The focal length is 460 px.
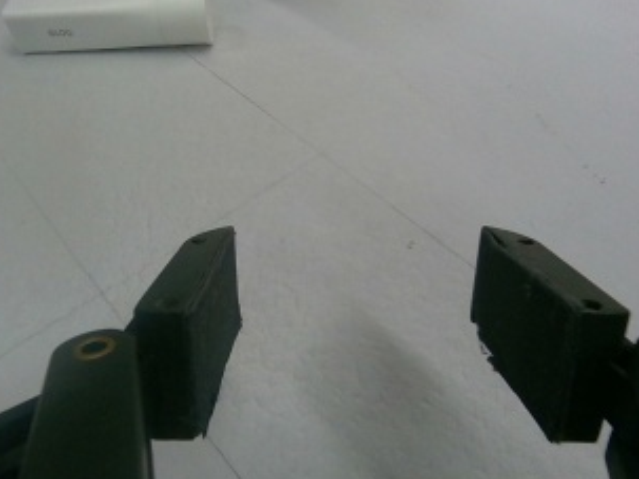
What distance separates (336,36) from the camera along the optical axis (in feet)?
0.76

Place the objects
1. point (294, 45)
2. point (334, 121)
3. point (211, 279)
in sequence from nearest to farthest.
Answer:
1. point (211, 279)
2. point (334, 121)
3. point (294, 45)

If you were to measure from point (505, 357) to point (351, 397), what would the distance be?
0.160ft

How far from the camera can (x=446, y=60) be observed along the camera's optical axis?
221 millimetres

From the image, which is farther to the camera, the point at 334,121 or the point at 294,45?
the point at 294,45

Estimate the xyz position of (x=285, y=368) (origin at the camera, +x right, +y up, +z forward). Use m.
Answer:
(-0.009, -0.036, 0.128)

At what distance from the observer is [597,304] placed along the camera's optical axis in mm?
69

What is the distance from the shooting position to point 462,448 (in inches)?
4.61

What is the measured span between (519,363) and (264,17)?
8.60 inches

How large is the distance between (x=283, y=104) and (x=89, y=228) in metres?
0.09

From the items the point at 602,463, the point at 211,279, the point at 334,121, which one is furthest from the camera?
the point at 334,121

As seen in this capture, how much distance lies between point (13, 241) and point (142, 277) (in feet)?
0.15

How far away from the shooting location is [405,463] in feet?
0.38

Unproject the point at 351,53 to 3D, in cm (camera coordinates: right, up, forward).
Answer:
(1.5, 9.0, 22.1)

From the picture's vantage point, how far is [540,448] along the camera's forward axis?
0.387 feet

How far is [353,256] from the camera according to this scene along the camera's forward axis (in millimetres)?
151

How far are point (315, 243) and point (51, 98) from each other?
134mm

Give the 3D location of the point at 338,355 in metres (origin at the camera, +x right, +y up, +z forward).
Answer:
(0.005, -0.033, 0.130)

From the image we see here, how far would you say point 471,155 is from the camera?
7.18 inches

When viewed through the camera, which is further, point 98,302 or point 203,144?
point 203,144

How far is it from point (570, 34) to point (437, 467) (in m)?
0.23

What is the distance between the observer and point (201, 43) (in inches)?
8.48
